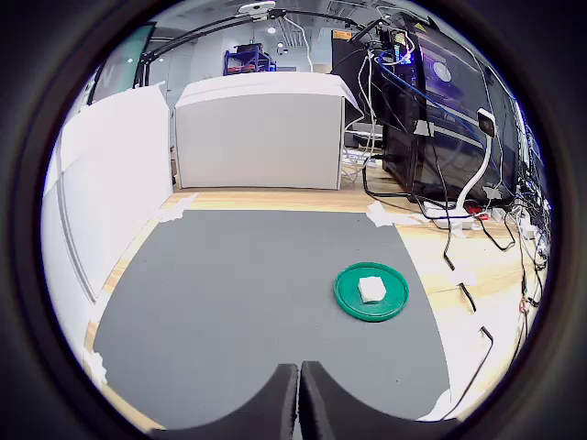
The photo places the point at (x=215, y=274) at a depth of 28.9 centimeters.
In this image, the depth of the terminal at (x=372, y=290) is roughly 25.9 centimeters.
Relative to the camera, the point at (x=398, y=189) sits at a depth of 51.6 centimeters.
For the point at (x=437, y=267) versus the point at (x=437, y=222), closer to the camera is the point at (x=437, y=267).
From the lens, the point at (x=330, y=245) is about 34.1 centimeters away.
Depth comparison of the point at (x=444, y=364) and the point at (x=135, y=196): the farther is the point at (x=135, y=196).
